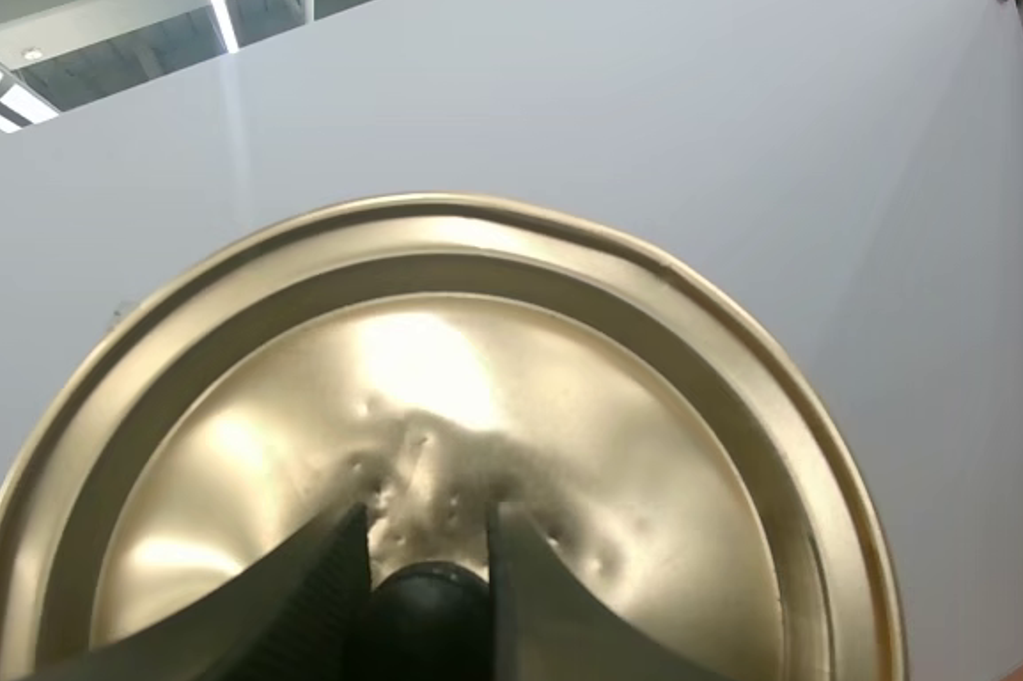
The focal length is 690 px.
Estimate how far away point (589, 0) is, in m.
0.509
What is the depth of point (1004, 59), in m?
0.599
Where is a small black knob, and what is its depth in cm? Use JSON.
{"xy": [421, 644], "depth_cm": 10.7}
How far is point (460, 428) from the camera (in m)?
0.139
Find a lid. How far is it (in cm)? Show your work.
Location: (451, 352)
Edges: (39, 426), (873, 511)
Size in pixels = sqrt((873 - 39)^2 + (511 - 426)^2) = 838 px
Real size ≈ 15.7 cm
Depth = focal length * real size / size in pixels = 690 * 15.7 / 838 = 12.9 cm
